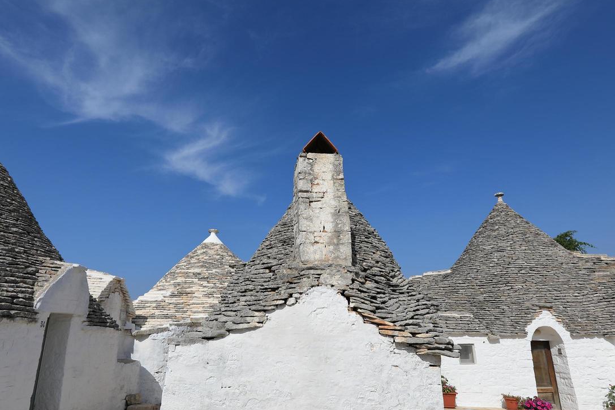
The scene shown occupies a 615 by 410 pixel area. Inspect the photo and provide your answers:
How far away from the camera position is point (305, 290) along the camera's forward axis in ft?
19.8

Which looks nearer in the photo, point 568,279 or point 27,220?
point 27,220

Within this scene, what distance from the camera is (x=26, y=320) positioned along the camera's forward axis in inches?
267

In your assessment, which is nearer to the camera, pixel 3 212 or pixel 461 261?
pixel 3 212

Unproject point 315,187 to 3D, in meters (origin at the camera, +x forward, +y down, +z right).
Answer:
(7.15, -0.33, 0.14)

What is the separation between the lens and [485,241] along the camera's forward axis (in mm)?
17534

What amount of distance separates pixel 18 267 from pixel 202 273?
30.2 feet

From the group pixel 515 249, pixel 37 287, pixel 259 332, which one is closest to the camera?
pixel 259 332

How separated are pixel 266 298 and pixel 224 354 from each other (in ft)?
3.55

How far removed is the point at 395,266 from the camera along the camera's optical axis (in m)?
8.47

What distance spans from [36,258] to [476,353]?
1393 cm

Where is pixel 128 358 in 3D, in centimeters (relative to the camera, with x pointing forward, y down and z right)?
(1276, 551, -641)

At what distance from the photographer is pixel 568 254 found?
16.2 meters

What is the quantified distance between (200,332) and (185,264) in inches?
462

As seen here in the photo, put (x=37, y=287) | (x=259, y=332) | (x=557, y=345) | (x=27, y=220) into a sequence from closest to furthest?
(x=259, y=332), (x=37, y=287), (x=27, y=220), (x=557, y=345)

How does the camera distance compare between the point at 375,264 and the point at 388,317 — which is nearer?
the point at 388,317

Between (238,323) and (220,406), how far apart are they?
124 cm

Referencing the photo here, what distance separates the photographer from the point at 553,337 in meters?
13.5

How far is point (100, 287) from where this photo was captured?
13301mm

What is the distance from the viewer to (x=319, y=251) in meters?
6.69

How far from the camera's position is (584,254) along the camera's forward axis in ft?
55.0

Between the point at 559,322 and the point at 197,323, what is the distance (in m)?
12.8

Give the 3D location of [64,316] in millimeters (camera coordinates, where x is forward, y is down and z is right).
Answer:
(8260, 2607, -5668)
